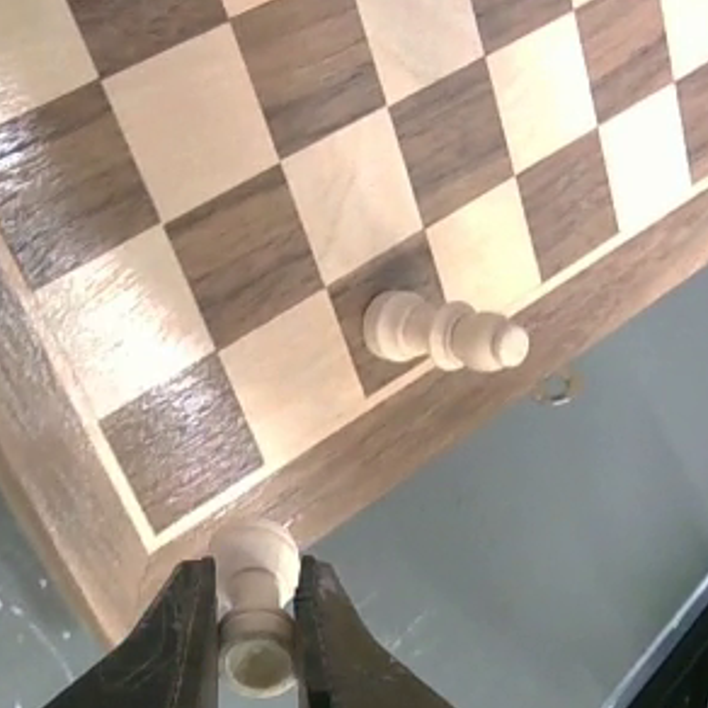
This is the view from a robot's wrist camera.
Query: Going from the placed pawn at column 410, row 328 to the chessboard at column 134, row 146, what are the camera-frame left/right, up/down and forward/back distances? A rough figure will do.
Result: 59mm left, then 32mm up, then 27mm back.
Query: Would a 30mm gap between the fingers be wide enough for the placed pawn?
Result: Yep.
